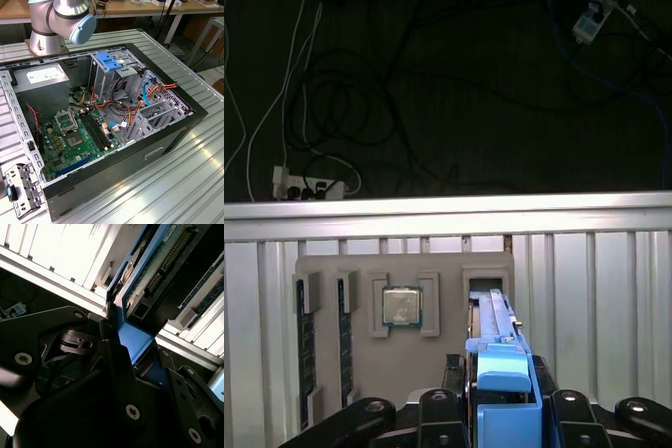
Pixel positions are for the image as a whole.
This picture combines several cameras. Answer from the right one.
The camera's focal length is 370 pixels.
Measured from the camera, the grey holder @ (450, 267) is 34.5cm away.
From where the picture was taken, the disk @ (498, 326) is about 17.3cm away.
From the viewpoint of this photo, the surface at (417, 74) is 119.0cm away.
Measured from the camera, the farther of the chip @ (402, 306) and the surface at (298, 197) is the surface at (298, 197).
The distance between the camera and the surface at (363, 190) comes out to 120.9cm.
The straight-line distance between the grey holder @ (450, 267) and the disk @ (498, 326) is 17.3cm.
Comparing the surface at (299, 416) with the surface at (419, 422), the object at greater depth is the surface at (299, 416).
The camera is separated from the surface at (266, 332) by 36.7cm.
